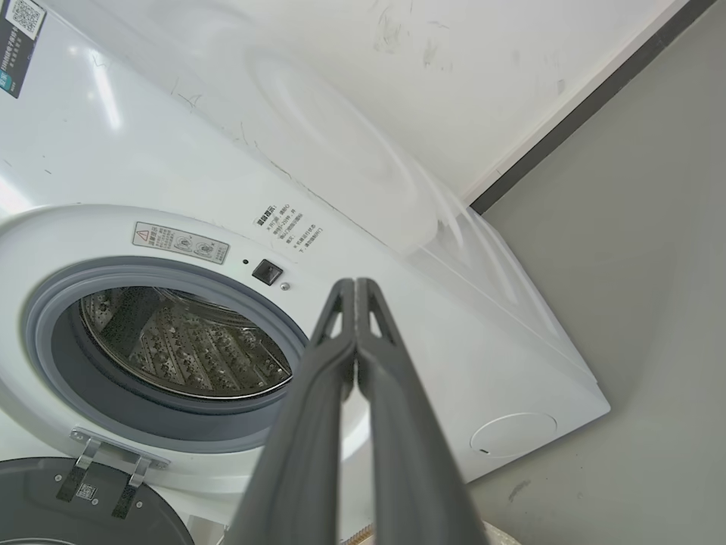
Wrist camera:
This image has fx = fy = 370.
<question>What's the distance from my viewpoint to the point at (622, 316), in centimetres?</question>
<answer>Maybe 56.5 centimetres.</answer>
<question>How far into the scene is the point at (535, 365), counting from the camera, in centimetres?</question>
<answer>Approximately 42.6 centimetres.</answer>
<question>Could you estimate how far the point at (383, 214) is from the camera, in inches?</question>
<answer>Around 14.9 inches.</answer>
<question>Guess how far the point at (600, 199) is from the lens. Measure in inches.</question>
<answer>It's about 27.8 inches away.</answer>
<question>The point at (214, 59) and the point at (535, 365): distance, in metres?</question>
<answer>Best guess: 0.464 metres.</answer>
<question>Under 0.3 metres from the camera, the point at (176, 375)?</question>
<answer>no</answer>
